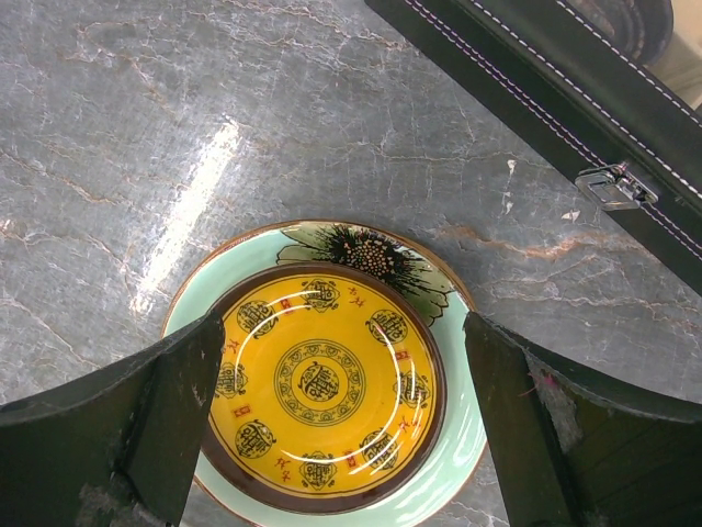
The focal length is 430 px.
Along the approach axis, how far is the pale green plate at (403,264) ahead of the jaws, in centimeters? 7.3 cm
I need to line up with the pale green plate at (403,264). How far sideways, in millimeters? 32 mm right
